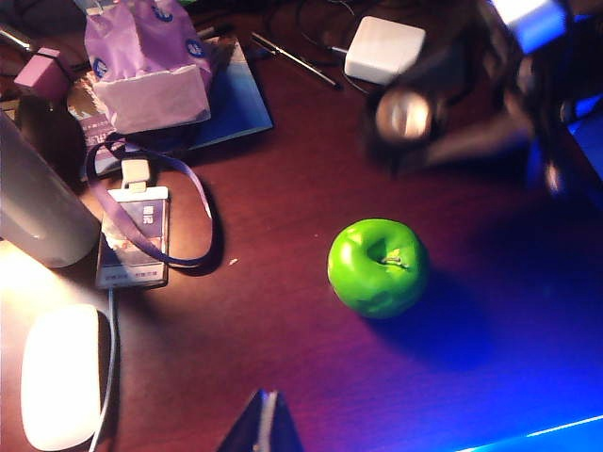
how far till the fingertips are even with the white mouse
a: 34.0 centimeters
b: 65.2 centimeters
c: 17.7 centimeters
c: 17.7 centimeters
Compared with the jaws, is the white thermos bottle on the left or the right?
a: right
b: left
b: left
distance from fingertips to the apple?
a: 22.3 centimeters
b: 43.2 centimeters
a: 22.3 centimeters
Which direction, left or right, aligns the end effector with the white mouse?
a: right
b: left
b: left
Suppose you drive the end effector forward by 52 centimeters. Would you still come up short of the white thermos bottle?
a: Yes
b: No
b: No
